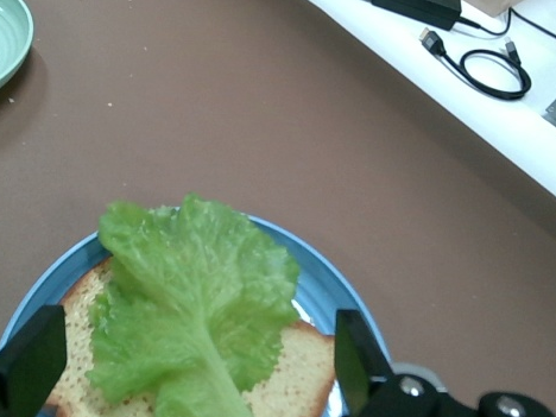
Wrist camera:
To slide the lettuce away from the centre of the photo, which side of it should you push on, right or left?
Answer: right
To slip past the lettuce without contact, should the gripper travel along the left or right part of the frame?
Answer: right
